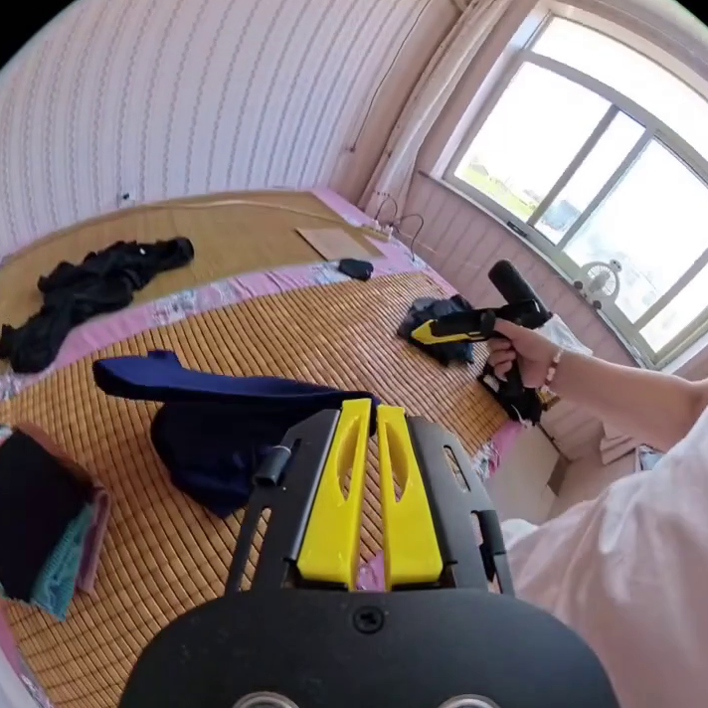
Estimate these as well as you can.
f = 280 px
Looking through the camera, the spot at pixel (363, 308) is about one hundred eleven centimetres away.
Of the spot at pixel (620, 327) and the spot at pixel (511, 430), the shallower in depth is the spot at pixel (511, 430).
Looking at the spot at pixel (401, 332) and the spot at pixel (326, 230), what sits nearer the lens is the spot at pixel (401, 332).
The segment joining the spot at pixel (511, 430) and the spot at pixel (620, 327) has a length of one hundred thirty-one centimetres.
